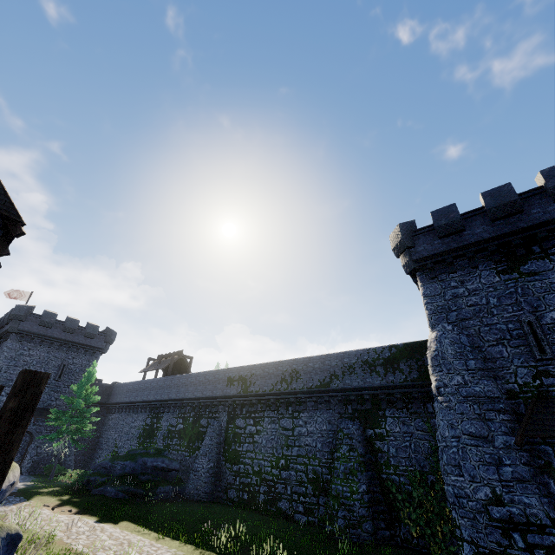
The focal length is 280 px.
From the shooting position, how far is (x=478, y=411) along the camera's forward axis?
11.9 m

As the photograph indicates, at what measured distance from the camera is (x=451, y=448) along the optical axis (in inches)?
466

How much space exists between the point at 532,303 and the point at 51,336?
4581 cm

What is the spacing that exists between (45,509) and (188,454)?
11153 millimetres

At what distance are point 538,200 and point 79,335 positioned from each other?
47.2 metres

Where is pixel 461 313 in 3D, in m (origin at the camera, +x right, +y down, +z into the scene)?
(9.58, 1.87, 14.42)

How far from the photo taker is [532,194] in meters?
14.2

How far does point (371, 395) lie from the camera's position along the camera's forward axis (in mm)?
18406

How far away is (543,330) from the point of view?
479 inches

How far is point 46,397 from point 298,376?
3183 cm

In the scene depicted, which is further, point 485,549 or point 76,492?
point 76,492

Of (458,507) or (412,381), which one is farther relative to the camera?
(412,381)

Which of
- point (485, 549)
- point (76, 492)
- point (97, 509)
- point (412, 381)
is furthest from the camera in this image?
point (76, 492)

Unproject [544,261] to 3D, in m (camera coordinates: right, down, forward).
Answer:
(12.68, -0.76, 13.20)

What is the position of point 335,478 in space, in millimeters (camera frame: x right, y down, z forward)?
(3396, 11824, 16344)

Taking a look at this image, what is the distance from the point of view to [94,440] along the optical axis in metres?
37.6

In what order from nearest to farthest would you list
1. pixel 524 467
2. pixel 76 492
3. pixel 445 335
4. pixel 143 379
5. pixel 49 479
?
pixel 524 467
pixel 445 335
pixel 76 492
pixel 49 479
pixel 143 379

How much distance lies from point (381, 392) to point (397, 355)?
257cm

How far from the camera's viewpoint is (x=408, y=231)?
17594 millimetres

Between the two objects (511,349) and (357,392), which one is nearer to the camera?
(511,349)

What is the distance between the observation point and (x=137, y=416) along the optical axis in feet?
112

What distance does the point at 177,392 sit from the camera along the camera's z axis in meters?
30.6

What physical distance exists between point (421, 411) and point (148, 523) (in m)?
16.9
